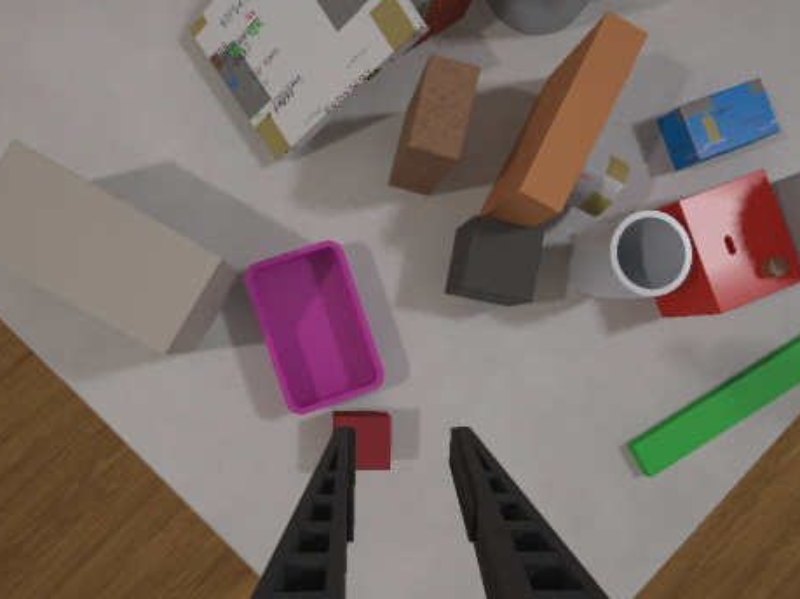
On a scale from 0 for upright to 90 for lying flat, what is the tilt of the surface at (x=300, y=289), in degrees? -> 90°
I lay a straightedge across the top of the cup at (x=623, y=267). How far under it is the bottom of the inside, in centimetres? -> 6.6 cm
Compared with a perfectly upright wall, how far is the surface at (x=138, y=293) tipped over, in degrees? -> 90°
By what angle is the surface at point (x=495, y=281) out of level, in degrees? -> 0°
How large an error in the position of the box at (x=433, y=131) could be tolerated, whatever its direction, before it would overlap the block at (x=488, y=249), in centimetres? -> 2.9 cm
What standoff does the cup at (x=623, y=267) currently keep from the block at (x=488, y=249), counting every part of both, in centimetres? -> 3.0 cm
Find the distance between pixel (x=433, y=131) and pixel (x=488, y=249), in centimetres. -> 8.0 cm
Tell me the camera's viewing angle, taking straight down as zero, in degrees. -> 10°
